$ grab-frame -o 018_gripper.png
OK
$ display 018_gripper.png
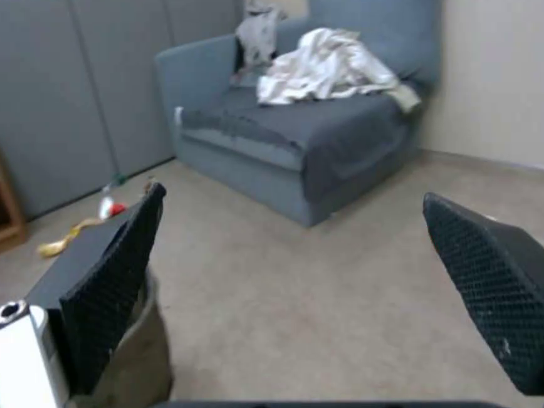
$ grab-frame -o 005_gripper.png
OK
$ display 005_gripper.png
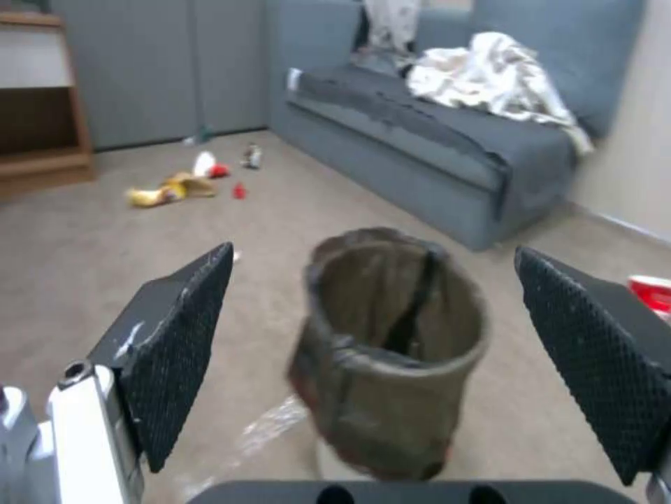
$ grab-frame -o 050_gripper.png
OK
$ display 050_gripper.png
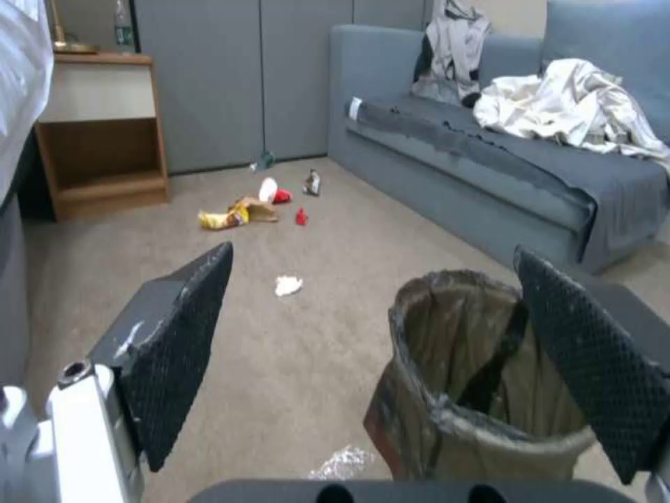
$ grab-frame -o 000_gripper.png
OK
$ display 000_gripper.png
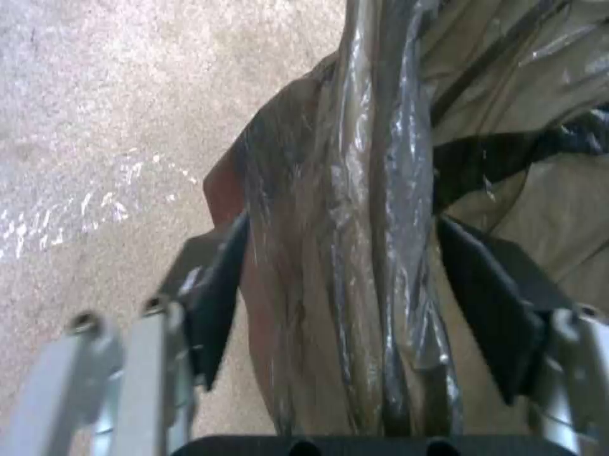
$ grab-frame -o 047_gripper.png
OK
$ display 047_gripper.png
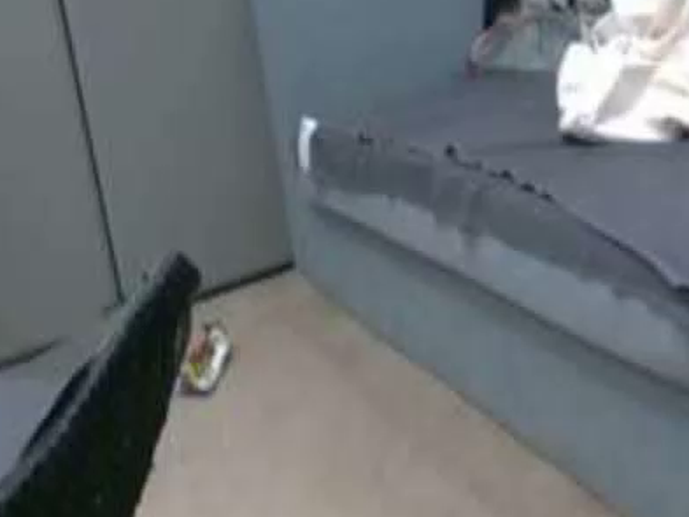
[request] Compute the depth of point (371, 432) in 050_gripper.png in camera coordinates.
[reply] Roughly 18.7 inches.
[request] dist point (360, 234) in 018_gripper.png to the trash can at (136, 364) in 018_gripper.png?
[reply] It comes to 29.9 inches.
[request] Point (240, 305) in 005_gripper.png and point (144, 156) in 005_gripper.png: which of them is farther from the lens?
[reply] Point (144, 156) in 005_gripper.png.
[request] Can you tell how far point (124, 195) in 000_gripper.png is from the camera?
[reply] Somewhere near 11.1 inches.
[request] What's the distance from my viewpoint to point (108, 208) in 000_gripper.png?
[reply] Looks like 10.9 inches.
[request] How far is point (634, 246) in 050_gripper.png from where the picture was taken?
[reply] It's 43.4 inches away.
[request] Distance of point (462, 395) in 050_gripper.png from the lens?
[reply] 21.8 inches or so.
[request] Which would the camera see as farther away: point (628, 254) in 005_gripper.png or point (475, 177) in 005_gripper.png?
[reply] Point (628, 254) in 005_gripper.png, I'd say.
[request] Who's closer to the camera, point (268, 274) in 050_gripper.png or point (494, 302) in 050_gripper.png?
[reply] I'd say point (494, 302) in 050_gripper.png.
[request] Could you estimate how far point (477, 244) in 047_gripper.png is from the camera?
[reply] Somewhere near 43.3 inches.
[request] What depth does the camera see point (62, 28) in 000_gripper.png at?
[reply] The camera is 10.8 inches from point (62, 28) in 000_gripper.png.
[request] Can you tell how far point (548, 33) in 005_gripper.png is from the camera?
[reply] 51.9 inches from the camera.
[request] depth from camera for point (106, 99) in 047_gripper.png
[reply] Looks like 71.4 inches.
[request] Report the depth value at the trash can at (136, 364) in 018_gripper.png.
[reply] It's about 19.0 inches away.
